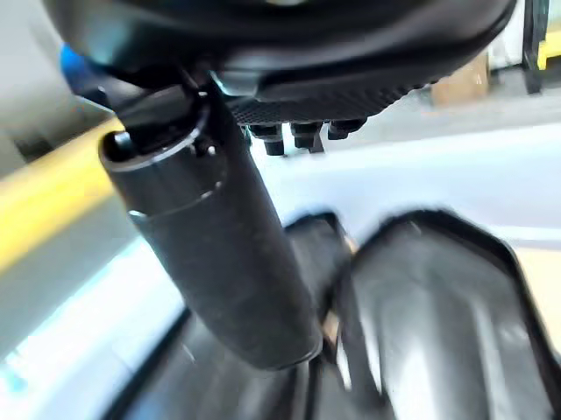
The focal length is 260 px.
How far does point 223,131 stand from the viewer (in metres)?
0.052

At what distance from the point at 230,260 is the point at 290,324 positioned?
0.100ft

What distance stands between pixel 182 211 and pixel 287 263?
0.104 ft

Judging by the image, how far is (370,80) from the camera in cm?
5.1

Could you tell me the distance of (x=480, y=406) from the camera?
137 millimetres

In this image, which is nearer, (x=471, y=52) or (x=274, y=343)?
(x=471, y=52)

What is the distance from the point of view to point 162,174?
1.91 inches

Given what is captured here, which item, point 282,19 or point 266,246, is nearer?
point 282,19

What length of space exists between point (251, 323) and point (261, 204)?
3.4cm

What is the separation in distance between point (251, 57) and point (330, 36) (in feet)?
0.044

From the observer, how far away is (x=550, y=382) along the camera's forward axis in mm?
136

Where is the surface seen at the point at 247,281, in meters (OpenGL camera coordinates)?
(-0.008, -0.015, -0.064)

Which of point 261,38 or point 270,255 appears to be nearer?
point 261,38

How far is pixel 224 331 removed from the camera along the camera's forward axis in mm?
73

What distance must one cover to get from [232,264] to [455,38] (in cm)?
6.0

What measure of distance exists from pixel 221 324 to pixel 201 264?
2.2 cm

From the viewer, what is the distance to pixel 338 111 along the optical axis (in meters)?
0.062

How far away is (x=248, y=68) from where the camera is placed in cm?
4.6

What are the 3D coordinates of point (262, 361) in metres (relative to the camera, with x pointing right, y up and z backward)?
(-0.005, -0.046, -0.084)

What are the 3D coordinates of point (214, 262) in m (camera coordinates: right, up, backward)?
(-0.015, -0.010, -0.060)

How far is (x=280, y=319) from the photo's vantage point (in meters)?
0.074
